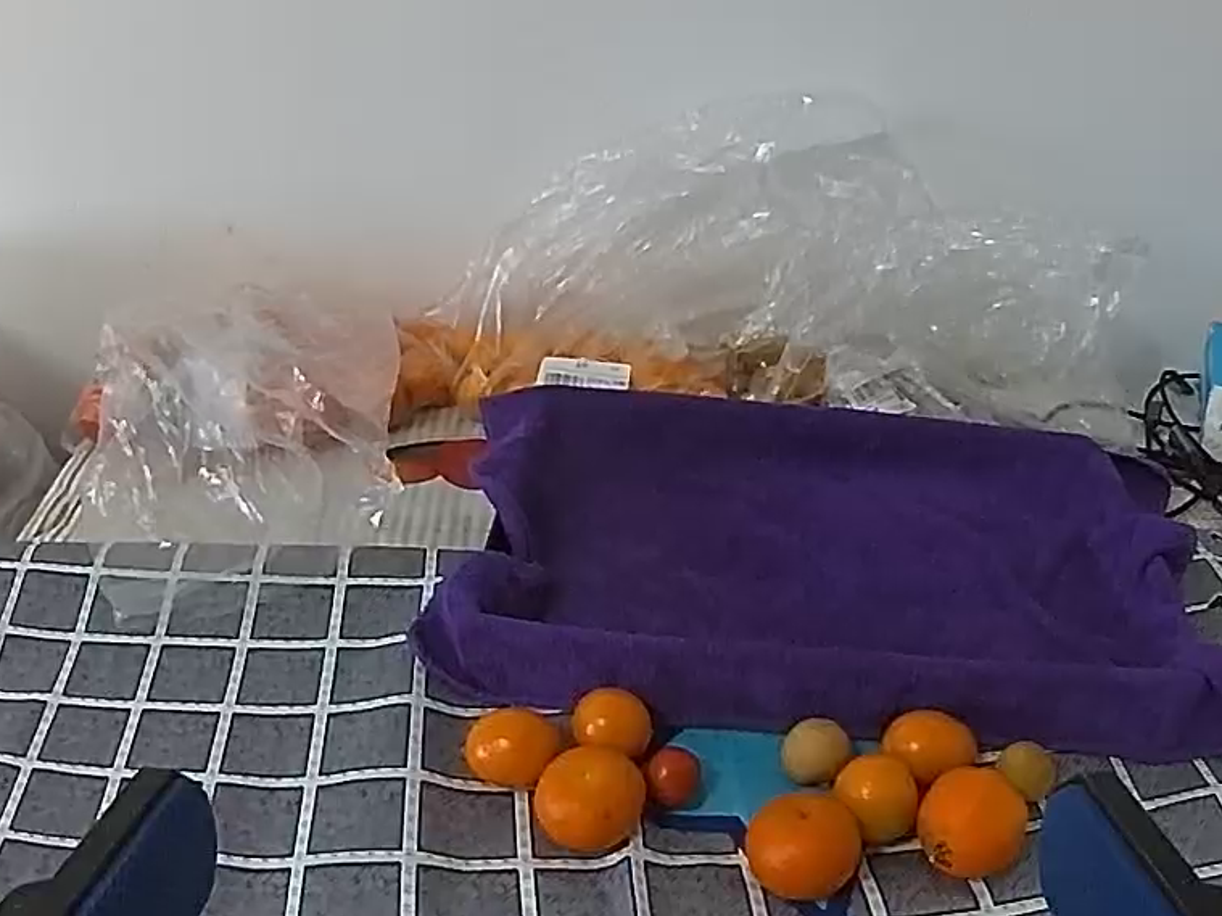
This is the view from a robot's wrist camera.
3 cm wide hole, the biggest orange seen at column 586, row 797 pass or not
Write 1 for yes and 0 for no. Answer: 0
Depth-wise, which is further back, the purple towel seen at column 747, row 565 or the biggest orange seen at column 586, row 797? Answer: The purple towel.
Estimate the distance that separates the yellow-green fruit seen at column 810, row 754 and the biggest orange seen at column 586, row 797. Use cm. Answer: Approximately 9.0 cm.
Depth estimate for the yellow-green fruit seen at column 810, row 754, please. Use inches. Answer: Approximately 14.5 in.
